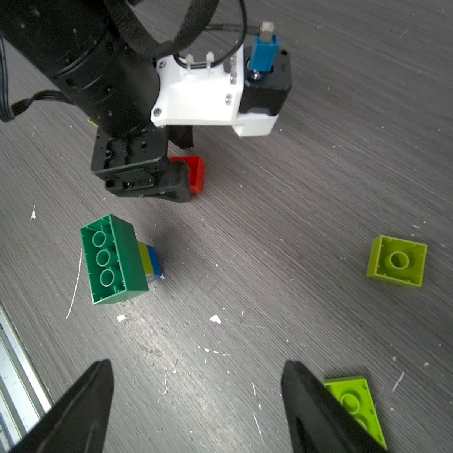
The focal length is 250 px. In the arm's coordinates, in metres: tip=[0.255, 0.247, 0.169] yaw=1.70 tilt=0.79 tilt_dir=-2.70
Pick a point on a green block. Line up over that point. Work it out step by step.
Green block: pixel (118, 282)
Spot straight below the gripper: (253, 333)
Error right in the picture: about -0.098 m
Error up in the picture: about 0.040 m
Picture right, in the arm's axes = (cos(yaw), sin(yaw)) = (cos(1.70), sin(1.70)) = (-0.129, 0.992)
Picture up, in the arm's axes = (-sin(yaw), cos(yaw)) = (-0.992, -0.129)
Move = error right * picture right + error up * picture up = -0.098 * (-0.129, 0.992) + 0.040 * (-0.992, -0.129) = (-0.027, -0.102) m
New position = tip + move = (0.255, 0.247) + (-0.027, -0.102) = (0.228, 0.145) m
Length of the move = sqrt((-0.027)^2 + (-0.102)^2) = 0.106 m
Lined up before the move (within 0.02 m)? 0.106 >= 0.02, so no
